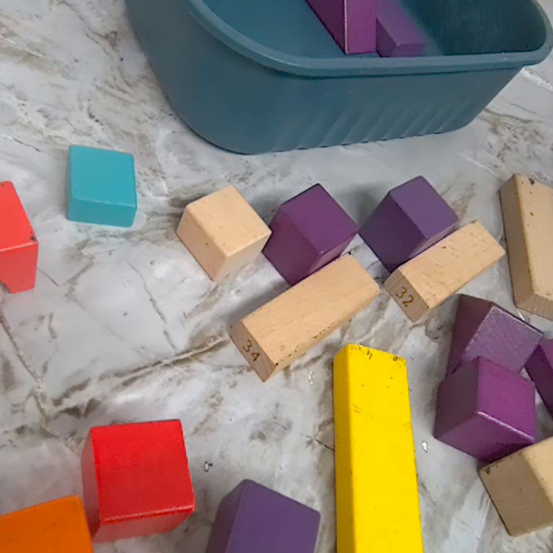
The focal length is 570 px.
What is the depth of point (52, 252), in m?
0.234
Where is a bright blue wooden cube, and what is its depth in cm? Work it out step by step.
Pixel: (101, 170)
Opposite edges: (101, 224), (104, 149)
Apparent size = sqrt((104 - 101)^2 + (224 - 149)^2) = 75 px
Real size ≈ 3.1 cm
Distance = focal length * real size / apparent size = 570 * 3.1 / 75 = 23.6 cm
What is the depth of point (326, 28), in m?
0.372
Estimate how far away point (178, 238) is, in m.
0.259
